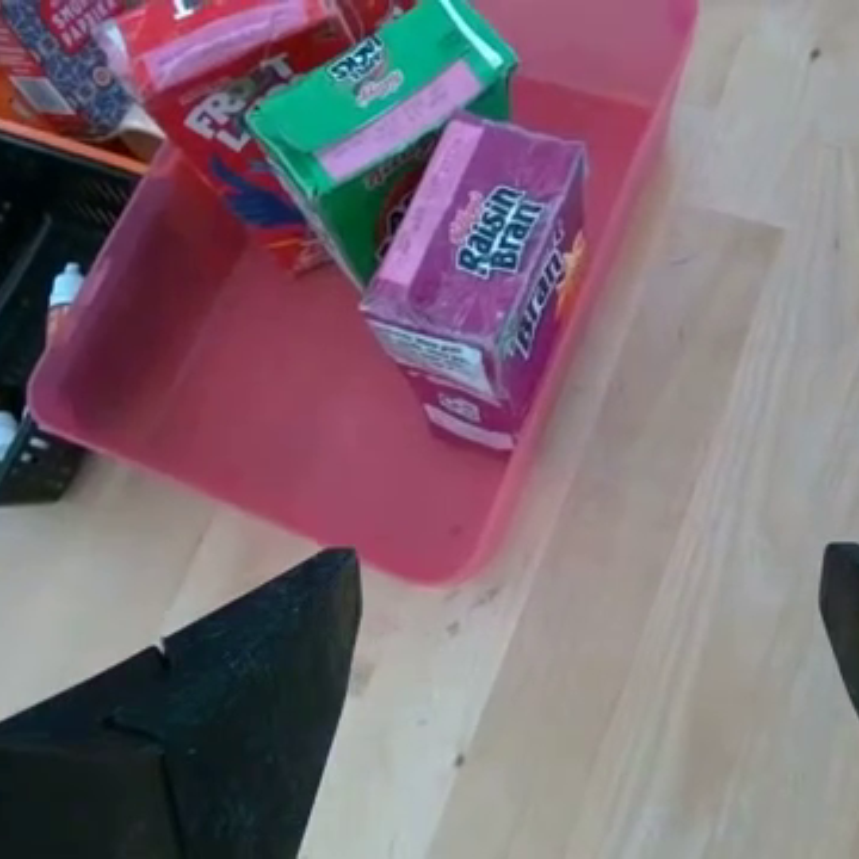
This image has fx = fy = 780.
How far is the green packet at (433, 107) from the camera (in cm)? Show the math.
Actual size ≈ 8.0 cm
Edge pixels: (299, 204), (512, 51)
Size in pixels = √((512 - 299)² + (204 - 51)²) = 262 px
Distance from the camera = focal length · actual size / size in pixels = 780 · 8.0 / 262 = 23.8 cm
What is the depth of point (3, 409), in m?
0.35
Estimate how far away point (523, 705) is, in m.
0.30
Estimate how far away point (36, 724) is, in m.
0.06
